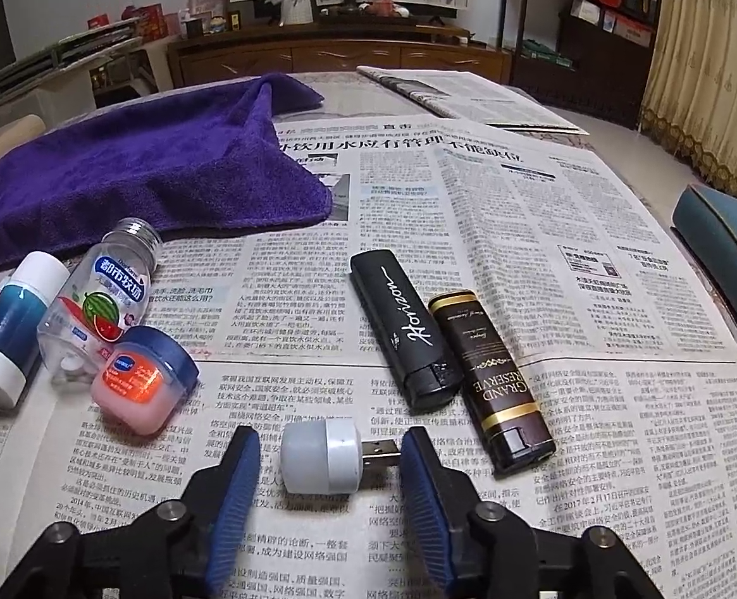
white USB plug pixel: column 323, row 456
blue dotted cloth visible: Nope
